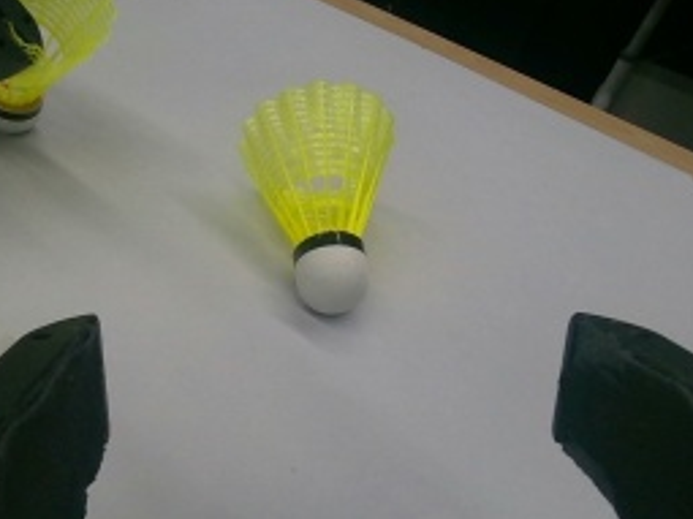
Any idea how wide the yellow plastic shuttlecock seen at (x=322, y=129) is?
4.6 cm.
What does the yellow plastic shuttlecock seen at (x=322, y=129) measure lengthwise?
7.1 cm.
